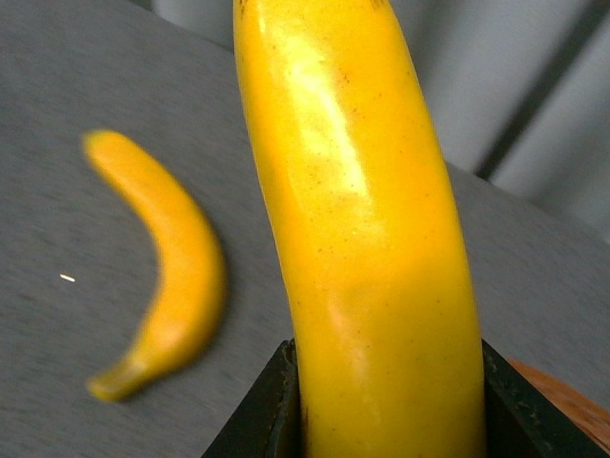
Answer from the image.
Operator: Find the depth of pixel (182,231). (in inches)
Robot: 12 inches from the camera.
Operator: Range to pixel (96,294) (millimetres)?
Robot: Pixel (96,294) sits about 300 millimetres away.
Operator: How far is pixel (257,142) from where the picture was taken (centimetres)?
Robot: Close to 9 centimetres.
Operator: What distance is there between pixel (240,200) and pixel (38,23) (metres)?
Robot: Close to 0.28 metres.
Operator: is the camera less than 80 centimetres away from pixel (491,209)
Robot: Yes
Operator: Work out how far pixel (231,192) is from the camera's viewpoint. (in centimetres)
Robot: About 36 centimetres.
